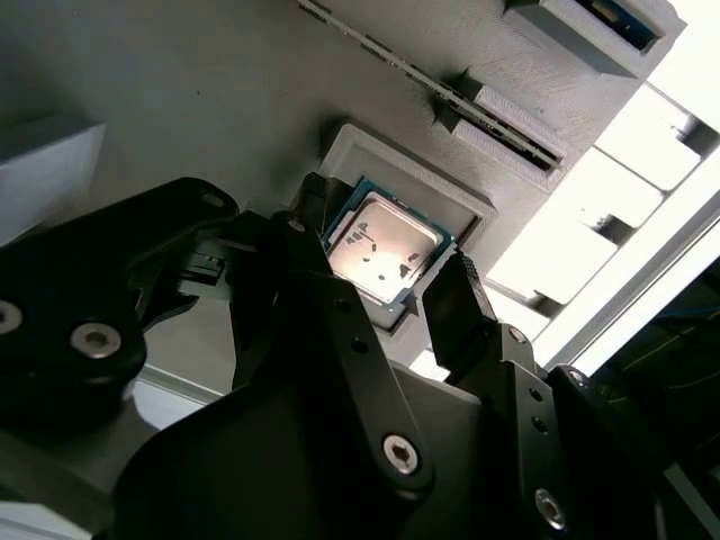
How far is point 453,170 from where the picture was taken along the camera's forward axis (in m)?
0.150

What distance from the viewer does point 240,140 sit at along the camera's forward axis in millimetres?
146

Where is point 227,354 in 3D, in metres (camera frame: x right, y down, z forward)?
(-0.056, 0.037, 0.191)

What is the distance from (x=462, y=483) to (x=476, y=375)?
0.135 feet

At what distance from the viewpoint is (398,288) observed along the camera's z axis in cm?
15.7

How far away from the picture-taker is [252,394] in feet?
0.242

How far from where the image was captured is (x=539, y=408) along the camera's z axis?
0.090 metres

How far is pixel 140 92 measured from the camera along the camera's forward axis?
5.49 inches

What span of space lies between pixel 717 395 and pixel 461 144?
1614mm

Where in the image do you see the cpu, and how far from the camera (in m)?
(381,246), 0.150 m

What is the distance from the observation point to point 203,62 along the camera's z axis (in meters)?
0.135

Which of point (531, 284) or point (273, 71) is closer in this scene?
point (273, 71)

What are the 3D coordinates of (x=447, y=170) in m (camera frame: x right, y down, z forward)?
(0.030, -0.033, 0.150)

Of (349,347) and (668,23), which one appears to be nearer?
(349,347)

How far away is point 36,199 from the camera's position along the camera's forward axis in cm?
13.0

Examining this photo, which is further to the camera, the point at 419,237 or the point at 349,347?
the point at 419,237

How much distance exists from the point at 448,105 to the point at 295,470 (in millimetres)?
118

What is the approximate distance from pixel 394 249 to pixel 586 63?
0.265 ft
